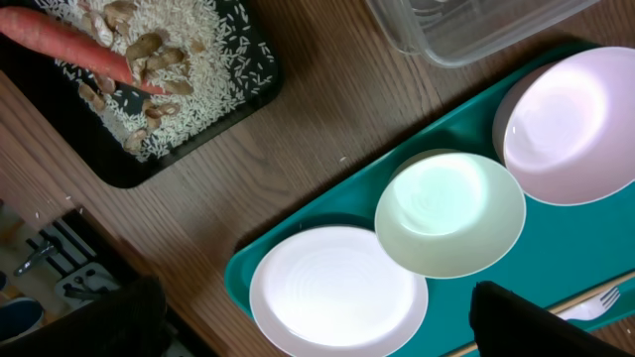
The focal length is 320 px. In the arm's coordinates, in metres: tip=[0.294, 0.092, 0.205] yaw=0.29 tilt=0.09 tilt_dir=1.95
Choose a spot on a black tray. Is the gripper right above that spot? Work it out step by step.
Black tray: pixel (32, 69)
Spot straight below the gripper: (320, 132)
Error right in the picture: about -0.247 m
Error up in the picture: about 0.052 m
Picture right, in the arm's axes = (cos(yaw), sin(yaw)) = (cos(0.29), sin(0.29)) = (0.958, 0.286)
Picture up, in the arm's axes = (-sin(yaw), cos(yaw)) = (-0.286, 0.958)
Move = error right * picture right + error up * picture up = -0.247 * (0.958, 0.286) + 0.052 * (-0.286, 0.958) = (-0.251, -0.021) m
Target = tip + move = (0.294, 0.092) + (-0.251, -0.021) = (0.043, 0.071) m
Distance to move = sqrt((-0.251)^2 + (-0.021)^2) = 0.252 m
Lined up (within 0.02 m)? 0.252 >= 0.02, so no
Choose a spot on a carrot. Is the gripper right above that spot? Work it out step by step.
Carrot: pixel (50, 38)
Spot straight below the gripper: (320, 132)
Error right in the picture: about -0.213 m
Error up in the picture: about 0.076 m
Picture right, in the arm's axes = (cos(yaw), sin(yaw)) = (cos(0.29), sin(0.29)) = (0.958, 0.286)
Picture up, in the arm's axes = (-sin(yaw), cos(yaw)) = (-0.286, 0.958)
Move = error right * picture right + error up * picture up = -0.213 * (0.958, 0.286) + 0.076 * (-0.286, 0.958) = (-0.226, 0.012) m
Target = tip + move = (0.294, 0.092) + (-0.226, 0.012) = (0.068, 0.104) m
Distance to move = sqrt((-0.226)^2 + 0.012^2) = 0.226 m
Lined up (within 0.02 m)? 0.226 >= 0.02, so no
